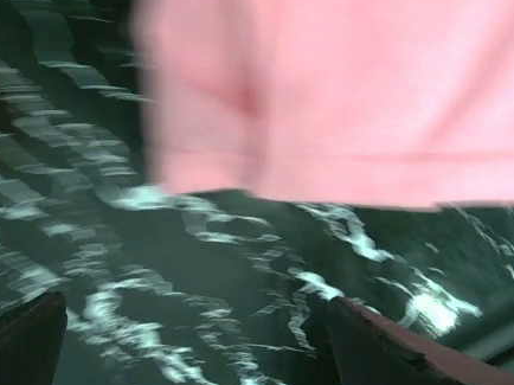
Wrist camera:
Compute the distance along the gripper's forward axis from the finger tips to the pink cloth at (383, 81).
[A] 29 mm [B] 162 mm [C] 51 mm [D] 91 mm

[D]

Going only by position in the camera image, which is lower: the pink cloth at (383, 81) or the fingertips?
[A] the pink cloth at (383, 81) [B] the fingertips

[B]

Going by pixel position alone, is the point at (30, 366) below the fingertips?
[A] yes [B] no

[A]

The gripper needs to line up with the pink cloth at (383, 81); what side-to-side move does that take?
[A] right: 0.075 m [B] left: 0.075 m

[A]

